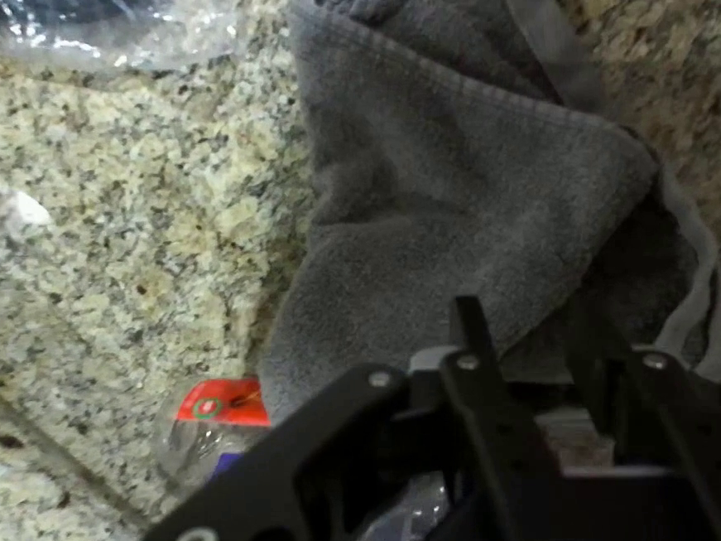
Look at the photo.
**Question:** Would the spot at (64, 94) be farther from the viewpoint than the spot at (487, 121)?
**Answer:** yep

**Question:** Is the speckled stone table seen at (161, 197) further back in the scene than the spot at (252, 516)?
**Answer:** yep

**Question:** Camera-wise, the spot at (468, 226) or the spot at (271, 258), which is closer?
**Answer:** spot at (468, 226)

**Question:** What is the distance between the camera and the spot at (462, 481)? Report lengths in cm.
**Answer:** 8.4

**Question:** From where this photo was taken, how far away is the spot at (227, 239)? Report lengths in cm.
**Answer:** 37.2

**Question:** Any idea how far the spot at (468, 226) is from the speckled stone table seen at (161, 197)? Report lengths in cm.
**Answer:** 18.9

